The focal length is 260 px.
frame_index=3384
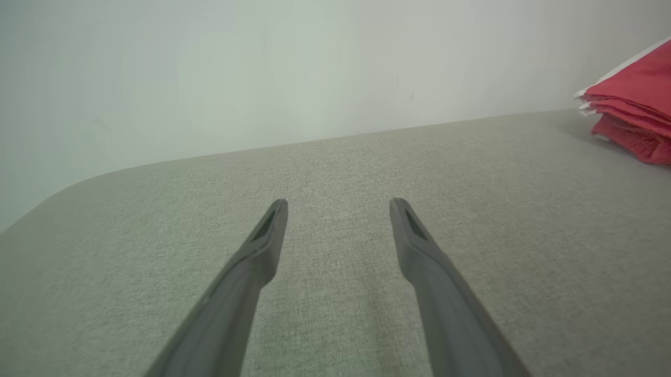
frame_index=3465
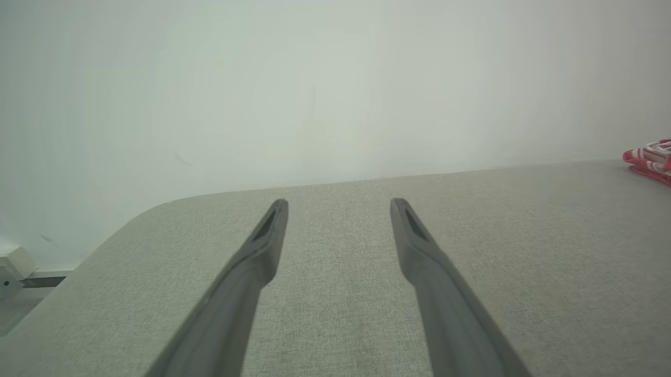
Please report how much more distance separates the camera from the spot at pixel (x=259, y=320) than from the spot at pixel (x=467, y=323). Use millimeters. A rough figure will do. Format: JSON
{"value_mm": 161}
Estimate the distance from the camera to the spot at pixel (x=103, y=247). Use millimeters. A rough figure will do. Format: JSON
{"value_mm": 364}
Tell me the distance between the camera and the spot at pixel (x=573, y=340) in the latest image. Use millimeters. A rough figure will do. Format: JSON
{"value_mm": 189}
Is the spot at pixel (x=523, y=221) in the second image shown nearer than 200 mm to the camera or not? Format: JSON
{"value": false}
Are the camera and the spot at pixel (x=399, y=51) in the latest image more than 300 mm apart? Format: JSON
{"value": true}
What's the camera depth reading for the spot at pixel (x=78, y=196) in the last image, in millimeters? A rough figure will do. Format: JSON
{"value_mm": 640}
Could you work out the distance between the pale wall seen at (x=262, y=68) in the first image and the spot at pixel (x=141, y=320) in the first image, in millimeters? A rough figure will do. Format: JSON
{"value_mm": 447}
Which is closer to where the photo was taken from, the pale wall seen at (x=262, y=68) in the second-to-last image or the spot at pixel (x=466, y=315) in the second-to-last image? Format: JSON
{"value": "spot at pixel (x=466, y=315) in the second-to-last image"}
